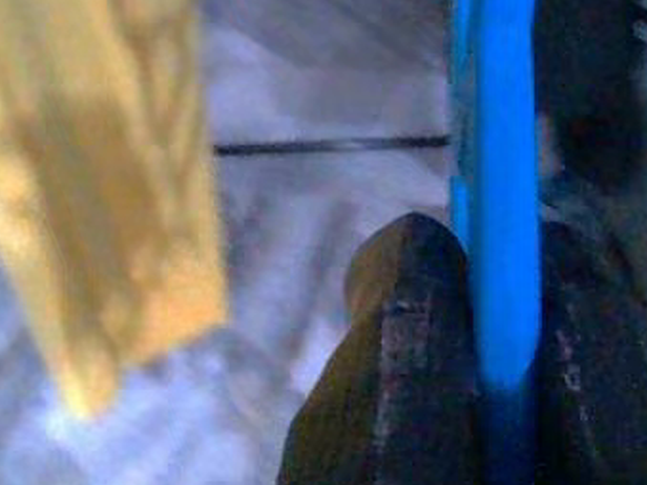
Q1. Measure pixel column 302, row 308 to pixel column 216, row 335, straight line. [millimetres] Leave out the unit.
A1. 98

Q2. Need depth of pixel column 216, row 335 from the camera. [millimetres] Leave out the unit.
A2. 861

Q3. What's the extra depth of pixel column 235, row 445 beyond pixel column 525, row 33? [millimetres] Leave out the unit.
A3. 718

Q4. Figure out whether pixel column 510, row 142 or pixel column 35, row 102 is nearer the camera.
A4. pixel column 510, row 142

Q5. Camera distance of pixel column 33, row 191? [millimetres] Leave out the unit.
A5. 506

